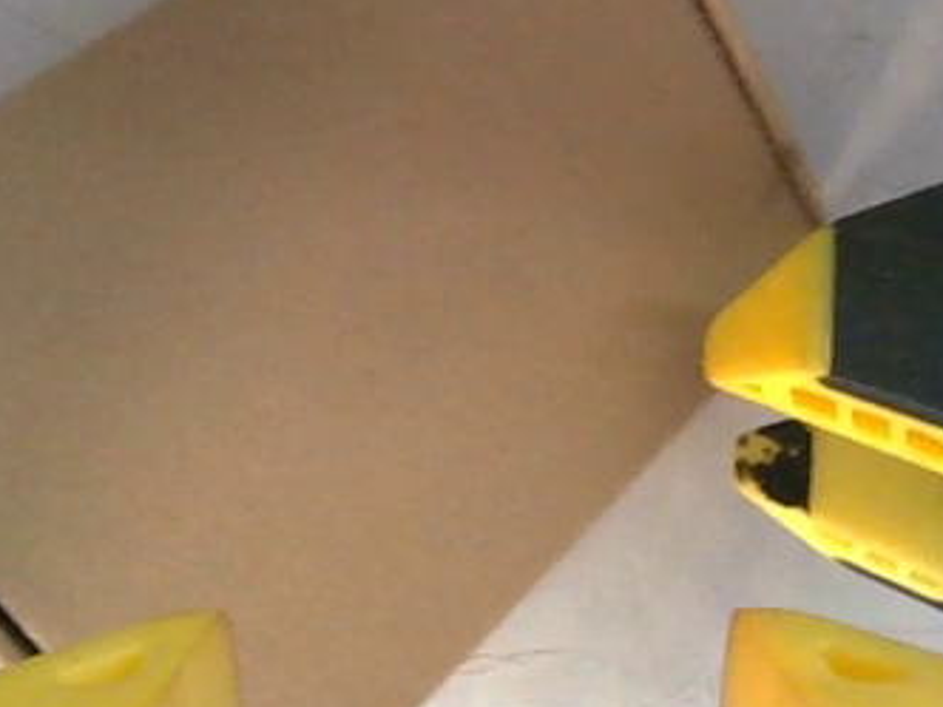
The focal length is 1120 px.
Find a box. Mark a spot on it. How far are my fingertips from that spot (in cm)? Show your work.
Where the fingertips would meet: at (481, 669), depth ≈ 9.3 cm
Box: at (291, 302), depth ≈ 20.9 cm
Ahead = object depth - fingertip depth = 20.9 - 9.3 = 11.6 cm
Right of the fingertips ≈ -3.5 cm
Down from the fingertips ≈ -2.5 cm
Distance = √(ahead² + right² + down²) = √(11.6² + (-3.5)² + (-2.5)²) = 12.4 cm
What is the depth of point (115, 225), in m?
0.194
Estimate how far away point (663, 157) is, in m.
0.253
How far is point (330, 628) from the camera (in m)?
0.210
